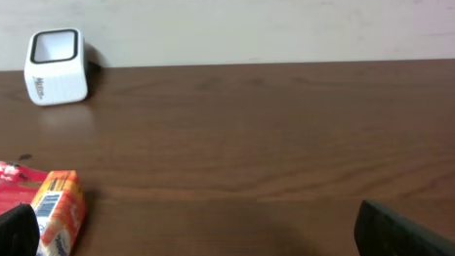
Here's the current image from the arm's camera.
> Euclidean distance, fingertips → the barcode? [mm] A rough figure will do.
My estimate: 198 mm.
